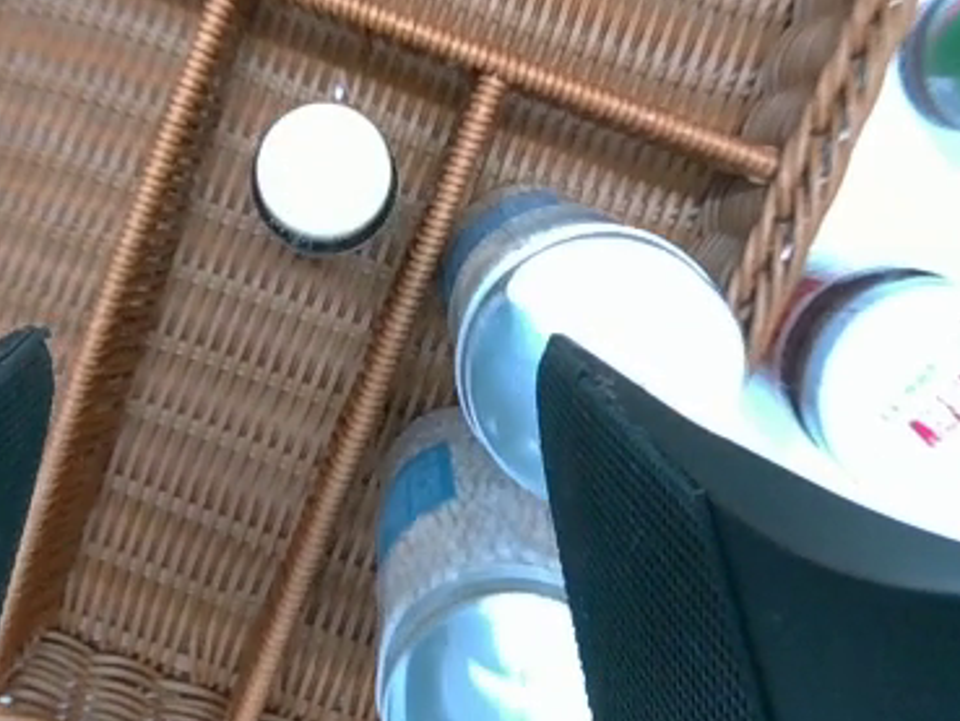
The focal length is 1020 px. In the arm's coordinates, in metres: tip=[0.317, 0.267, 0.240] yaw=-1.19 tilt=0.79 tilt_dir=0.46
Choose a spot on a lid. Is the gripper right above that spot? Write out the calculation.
Lid: at (323, 175)
Spot straight below the gripper: (365, 229)
Error right in the picture ≈ -0.001 m
Error up in the picture ≈ 0.024 m
Picture right, in the arm's axes = (cos(yaw), sin(yaw)) = (cos(-1.19), sin(-1.19)) = (0.372, -0.928)
Picture up, in the arm's axes = (-sin(yaw), cos(yaw)) = (0.928, 0.372)
Move = error right · picture right + error up · picture up = -0.001 · (0.372, -0.928) + 0.024 · (0.928, 0.372) = (0.022, 0.010) m
New position = tip + move = (0.317, 0.267) + (0.022, 0.010) = (0.339, 0.277) m
Length of the move = √(0.022² + 0.010²) = 0.024 m
Lined up (within 0.02 m)? 0.024 ≥ 0.02, so no
